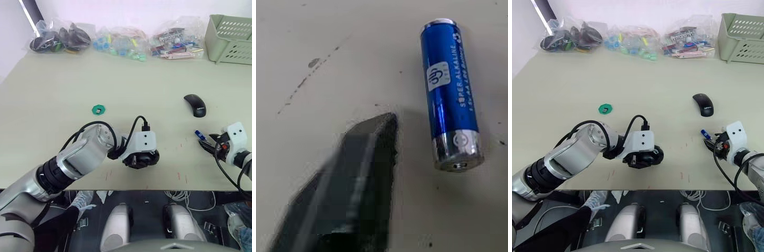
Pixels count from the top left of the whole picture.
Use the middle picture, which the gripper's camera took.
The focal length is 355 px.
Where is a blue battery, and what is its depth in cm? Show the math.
Pixel: (449, 93)
Edge pixels: (427, 99), (471, 91)
Size in pixels = √((471 - 427)² + (99 - 91)²) = 45 px
True size ≈ 1.3 cm
Distance from the camera = focal length × true size / size in pixels = 355 × 1.3 / 45 = 10.3 cm
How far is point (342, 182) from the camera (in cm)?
6.4
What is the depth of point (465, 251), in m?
0.085
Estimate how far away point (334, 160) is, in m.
0.069
